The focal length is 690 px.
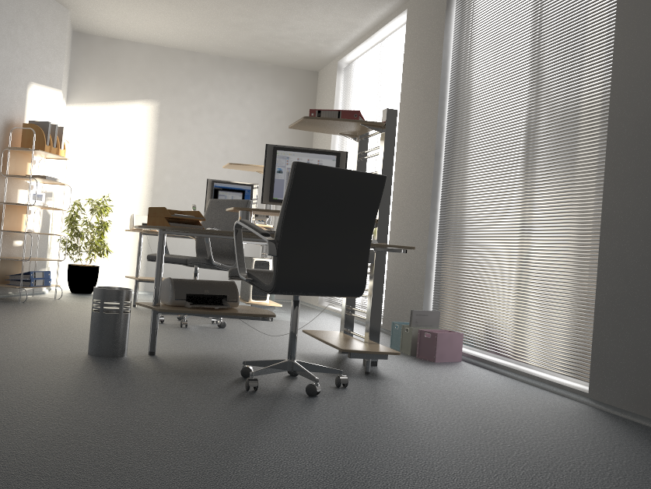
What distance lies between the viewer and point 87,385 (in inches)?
118

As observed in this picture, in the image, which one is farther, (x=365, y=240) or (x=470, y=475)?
(x=365, y=240)

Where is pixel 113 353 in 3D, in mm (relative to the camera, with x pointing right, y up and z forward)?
(-1153, -593, 3755)

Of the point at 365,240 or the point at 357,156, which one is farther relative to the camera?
the point at 357,156

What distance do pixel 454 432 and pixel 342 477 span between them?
2.62 feet

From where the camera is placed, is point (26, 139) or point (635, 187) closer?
point (635, 187)

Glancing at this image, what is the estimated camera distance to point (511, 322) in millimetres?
4364

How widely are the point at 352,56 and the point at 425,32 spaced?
2.18 meters

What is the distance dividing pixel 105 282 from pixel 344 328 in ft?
14.7

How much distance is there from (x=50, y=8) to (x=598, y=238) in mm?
5830

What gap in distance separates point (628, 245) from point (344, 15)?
4277mm

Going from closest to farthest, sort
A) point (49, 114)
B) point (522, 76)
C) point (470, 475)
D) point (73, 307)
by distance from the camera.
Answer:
point (470, 475) → point (522, 76) → point (73, 307) → point (49, 114)

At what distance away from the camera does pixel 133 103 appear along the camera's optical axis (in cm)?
823

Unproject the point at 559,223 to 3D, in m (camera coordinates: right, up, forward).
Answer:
(1.35, 0.12, 3.98)

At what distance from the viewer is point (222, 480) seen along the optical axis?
6.34 feet

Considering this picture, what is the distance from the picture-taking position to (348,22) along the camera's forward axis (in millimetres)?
6918

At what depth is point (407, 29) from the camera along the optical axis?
6.20m

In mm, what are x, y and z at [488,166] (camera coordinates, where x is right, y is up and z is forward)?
(1131, 544, 4791)

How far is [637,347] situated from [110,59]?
6883 millimetres

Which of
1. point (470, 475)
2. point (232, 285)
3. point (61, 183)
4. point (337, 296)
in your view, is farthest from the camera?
point (61, 183)

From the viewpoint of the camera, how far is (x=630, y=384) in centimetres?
325

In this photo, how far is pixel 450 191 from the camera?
530 centimetres

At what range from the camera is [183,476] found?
1.94 meters
